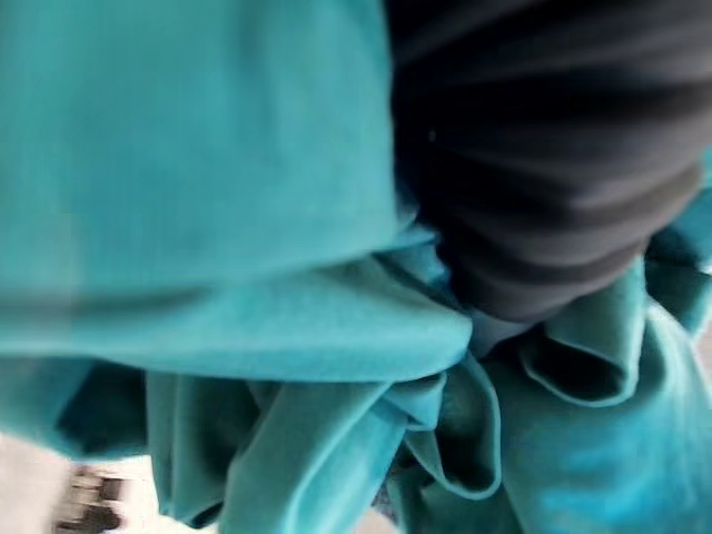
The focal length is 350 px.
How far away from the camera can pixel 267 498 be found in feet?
0.26

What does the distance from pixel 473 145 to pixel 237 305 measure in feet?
0.17

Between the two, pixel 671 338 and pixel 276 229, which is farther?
pixel 671 338

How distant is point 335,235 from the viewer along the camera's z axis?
0.07 m

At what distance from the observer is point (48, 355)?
8.0 cm

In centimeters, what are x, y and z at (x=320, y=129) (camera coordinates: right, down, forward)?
(-0.7, -2.6, 5.7)

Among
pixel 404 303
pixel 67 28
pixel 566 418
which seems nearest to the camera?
pixel 67 28

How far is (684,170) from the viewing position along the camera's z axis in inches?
2.52

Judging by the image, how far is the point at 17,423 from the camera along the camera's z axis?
0.08 m

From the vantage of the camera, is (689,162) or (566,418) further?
(566,418)

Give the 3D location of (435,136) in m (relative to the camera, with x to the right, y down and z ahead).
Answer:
(0.014, -0.028, 0.064)

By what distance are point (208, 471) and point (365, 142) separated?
0.09 metres

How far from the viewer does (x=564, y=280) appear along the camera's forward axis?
0.250ft

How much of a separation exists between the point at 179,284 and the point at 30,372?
0.05 metres

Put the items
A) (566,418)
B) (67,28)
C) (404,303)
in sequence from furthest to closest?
(566,418) > (404,303) > (67,28)

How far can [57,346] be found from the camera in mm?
57

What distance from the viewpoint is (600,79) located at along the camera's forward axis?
5.0 centimetres

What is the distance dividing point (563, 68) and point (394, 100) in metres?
0.03

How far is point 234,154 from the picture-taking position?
56mm

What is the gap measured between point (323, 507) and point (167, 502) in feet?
0.15

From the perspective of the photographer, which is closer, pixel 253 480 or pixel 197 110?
pixel 197 110

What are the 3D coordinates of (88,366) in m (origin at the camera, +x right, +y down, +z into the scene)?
(-0.070, 0.020, 0.089)
